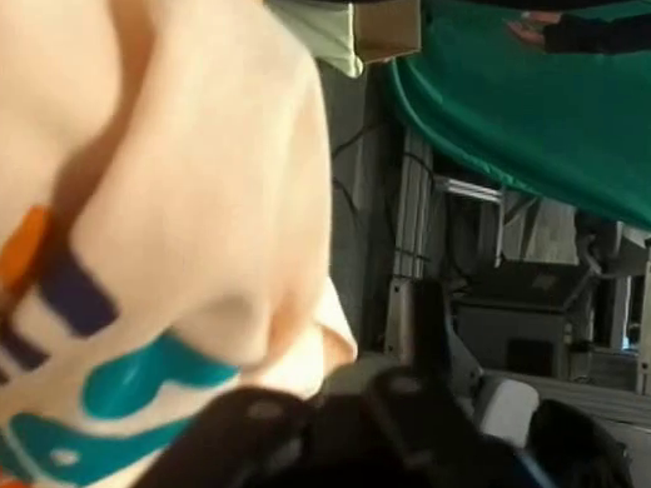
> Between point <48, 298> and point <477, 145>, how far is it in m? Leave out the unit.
2.13
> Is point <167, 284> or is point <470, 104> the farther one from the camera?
point <470, 104>
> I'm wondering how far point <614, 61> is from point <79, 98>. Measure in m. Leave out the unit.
2.06
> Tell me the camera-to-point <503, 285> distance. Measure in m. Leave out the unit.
2.64
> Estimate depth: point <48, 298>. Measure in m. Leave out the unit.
0.18
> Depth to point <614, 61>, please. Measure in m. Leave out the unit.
2.06
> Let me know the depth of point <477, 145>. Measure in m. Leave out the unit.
2.25
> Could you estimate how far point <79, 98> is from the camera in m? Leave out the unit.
0.17
